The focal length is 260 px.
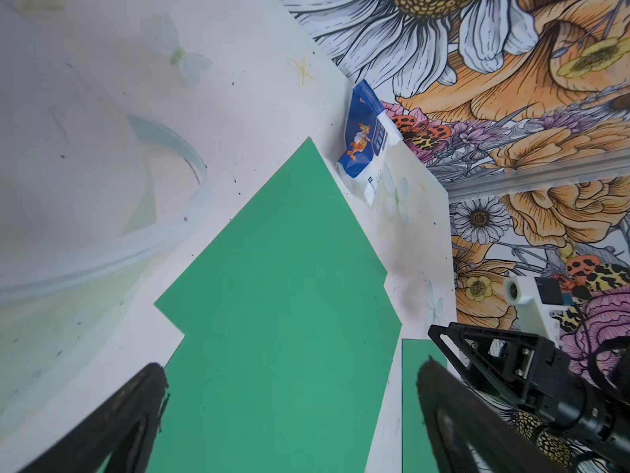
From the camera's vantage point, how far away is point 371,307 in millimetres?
349

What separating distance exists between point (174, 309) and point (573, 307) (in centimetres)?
76.5

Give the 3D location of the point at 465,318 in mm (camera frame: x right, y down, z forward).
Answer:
(380, 195, 712)

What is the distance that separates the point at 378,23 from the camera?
29.8cm

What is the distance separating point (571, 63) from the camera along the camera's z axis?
35.7 cm

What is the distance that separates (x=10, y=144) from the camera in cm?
10.8

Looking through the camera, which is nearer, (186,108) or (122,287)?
(122,287)

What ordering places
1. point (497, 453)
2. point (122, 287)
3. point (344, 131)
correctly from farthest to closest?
point (344, 131) > point (122, 287) > point (497, 453)

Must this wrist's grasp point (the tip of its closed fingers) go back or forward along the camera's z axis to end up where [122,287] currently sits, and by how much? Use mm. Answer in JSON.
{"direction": "forward", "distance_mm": 41}

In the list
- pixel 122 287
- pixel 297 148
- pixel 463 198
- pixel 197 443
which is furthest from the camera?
pixel 463 198

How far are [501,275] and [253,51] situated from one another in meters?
0.717

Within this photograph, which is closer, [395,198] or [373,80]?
[373,80]

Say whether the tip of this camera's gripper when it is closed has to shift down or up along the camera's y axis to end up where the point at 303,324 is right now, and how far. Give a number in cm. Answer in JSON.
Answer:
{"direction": "down", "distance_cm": 2.7}

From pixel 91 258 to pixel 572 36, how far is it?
504 mm

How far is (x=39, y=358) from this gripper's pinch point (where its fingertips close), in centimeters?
11.7

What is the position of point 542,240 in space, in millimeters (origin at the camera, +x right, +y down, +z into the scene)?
(512, 7, 643)

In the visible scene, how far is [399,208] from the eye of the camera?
457mm

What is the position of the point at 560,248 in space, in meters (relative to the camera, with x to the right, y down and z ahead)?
(0.533, 0.024, 0.624)

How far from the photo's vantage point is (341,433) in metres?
0.275

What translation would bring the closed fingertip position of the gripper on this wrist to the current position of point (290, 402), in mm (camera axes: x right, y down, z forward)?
(-14, 82, 129)

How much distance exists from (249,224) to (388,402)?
0.298m

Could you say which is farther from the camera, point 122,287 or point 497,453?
point 122,287

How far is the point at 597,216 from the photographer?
1.952 ft

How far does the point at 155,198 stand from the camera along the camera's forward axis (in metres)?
0.154

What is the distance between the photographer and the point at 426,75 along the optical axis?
373 millimetres

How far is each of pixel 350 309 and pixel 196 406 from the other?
0.186m

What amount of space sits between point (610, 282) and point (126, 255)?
31.94 inches
